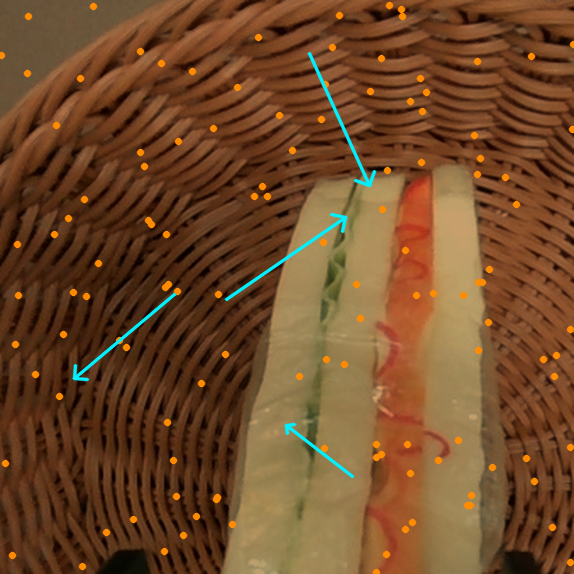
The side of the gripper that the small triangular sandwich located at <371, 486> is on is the right.
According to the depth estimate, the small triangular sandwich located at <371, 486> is 128 mm from the camera.
